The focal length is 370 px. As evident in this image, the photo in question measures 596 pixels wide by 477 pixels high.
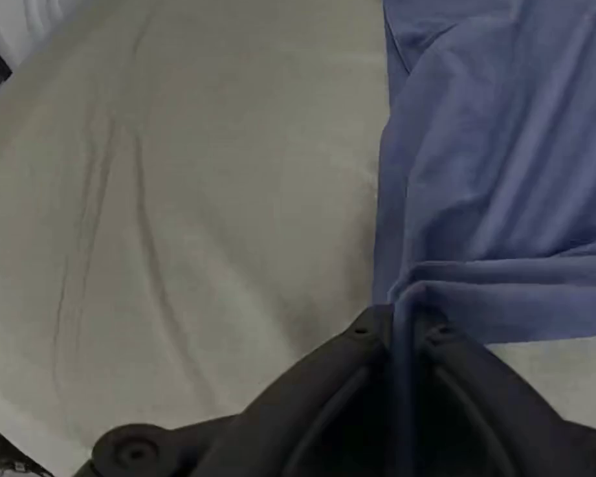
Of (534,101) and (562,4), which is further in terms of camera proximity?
(562,4)

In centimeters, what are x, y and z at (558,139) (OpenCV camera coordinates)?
(15.0, -5.3, 16.9)

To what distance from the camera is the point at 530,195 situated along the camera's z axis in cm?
16.2

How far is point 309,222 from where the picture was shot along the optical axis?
218 mm

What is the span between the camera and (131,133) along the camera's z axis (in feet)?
1.041

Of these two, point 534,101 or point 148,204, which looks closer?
point 534,101

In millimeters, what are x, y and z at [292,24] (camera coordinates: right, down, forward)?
(-16, -214, 334)

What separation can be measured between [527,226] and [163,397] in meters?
0.217

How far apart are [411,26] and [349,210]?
0.178 meters

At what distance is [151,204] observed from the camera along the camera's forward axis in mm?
264

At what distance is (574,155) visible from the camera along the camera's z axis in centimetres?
16.1

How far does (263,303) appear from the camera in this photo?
0.204 meters

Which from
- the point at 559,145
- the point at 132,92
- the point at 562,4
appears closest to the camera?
the point at 559,145

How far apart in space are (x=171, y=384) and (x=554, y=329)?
19.9 centimetres

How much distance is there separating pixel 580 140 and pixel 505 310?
0.122 meters

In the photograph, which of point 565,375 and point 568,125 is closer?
point 565,375

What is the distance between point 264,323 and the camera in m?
0.198

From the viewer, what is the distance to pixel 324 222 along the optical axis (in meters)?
0.215

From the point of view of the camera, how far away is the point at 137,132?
1.030ft

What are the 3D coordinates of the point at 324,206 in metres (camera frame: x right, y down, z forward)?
(0.016, -0.019, 0.221)

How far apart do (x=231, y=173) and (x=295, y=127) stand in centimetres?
5.6

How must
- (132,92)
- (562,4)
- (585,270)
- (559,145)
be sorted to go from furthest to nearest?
(132,92), (562,4), (559,145), (585,270)

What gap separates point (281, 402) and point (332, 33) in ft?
1.064
